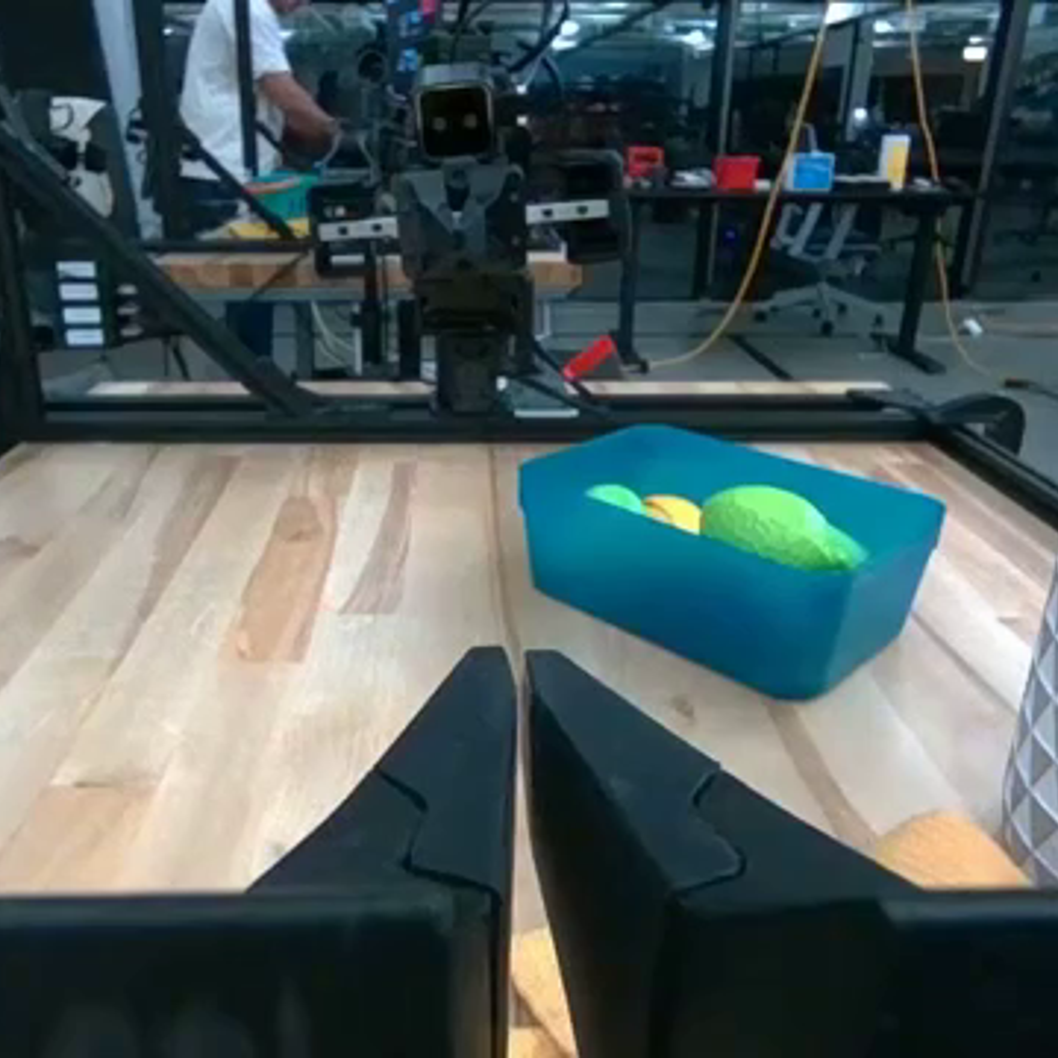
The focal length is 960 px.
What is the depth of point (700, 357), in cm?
439.1
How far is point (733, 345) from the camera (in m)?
4.599
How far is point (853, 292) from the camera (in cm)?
478.7
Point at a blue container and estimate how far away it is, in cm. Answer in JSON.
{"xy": [783, 627], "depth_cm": 41.3}
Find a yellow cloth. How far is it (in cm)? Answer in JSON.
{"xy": [938, 850], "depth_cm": 27.4}
